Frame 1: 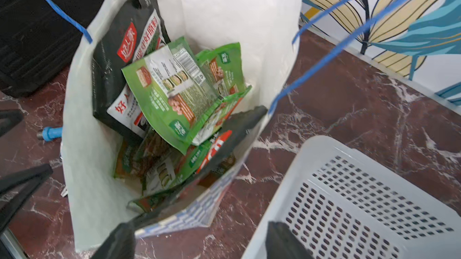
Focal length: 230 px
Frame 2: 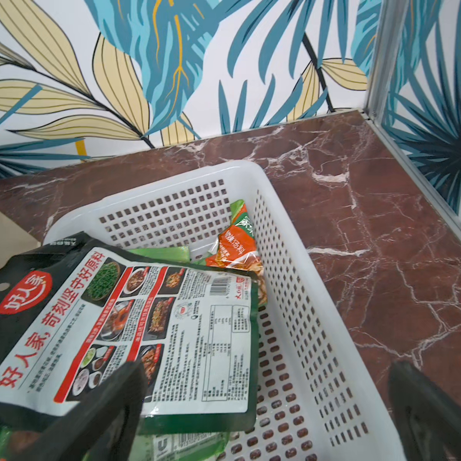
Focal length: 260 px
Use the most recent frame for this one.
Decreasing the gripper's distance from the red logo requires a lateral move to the left.
